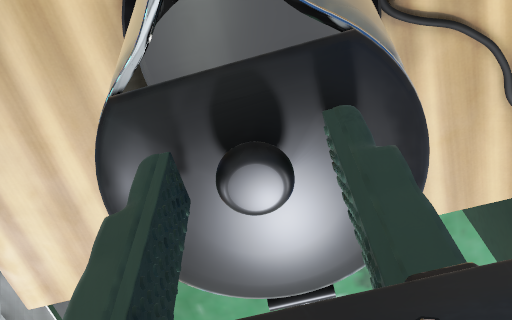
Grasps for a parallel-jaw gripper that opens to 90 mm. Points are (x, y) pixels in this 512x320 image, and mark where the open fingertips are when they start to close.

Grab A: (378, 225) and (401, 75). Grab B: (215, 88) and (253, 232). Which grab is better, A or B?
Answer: B

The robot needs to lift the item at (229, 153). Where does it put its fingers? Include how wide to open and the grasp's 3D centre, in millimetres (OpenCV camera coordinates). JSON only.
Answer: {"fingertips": [[184, 162], [328, 160]], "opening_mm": 47, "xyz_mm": [0, 0, 157]}

